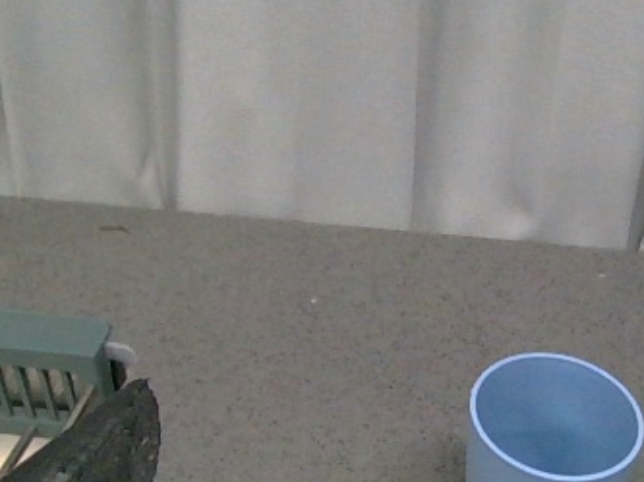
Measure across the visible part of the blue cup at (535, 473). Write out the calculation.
Physical span ≈ 7.2 cm
Edge pixels: (467, 473), (627, 473)
Span in pixels = 627 − 467 = 160 px
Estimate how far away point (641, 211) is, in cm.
65.3
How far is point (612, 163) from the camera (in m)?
0.61
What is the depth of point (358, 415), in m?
0.48
